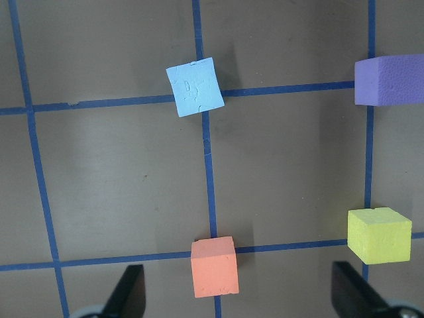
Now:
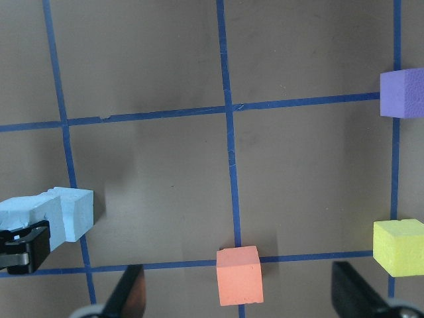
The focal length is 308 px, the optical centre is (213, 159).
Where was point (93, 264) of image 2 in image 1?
[62, 258]
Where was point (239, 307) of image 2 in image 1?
[215, 298]
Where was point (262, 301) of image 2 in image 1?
[237, 291]
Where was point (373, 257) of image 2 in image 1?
[347, 245]
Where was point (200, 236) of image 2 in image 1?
[174, 227]
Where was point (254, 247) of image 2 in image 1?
[230, 237]
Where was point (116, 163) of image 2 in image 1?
[85, 152]
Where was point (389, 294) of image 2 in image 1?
hidden
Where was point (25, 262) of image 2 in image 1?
moved
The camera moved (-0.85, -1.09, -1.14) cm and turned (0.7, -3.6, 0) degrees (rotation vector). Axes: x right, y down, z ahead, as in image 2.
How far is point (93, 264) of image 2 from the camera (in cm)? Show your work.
In image 1: (62, 258)
Lens distortion: small
Without the rotation = (62, 258) rotated by (-0.7, 3.6, 0) degrees = (85, 259)
Shift in x = 85 - 93 = -8 px, too small to triangulate
Depth by eye ~ 50.0 cm
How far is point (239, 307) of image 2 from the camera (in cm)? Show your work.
In image 1: (215, 298)
Lens distortion: small
Without the rotation = (215, 298) rotated by (-0.7, 3.6, 0) degrees = (234, 303)
Shift in x = 234 - 239 = -5 px, too small to triangulate
Depth by eye ~ 50.2 cm
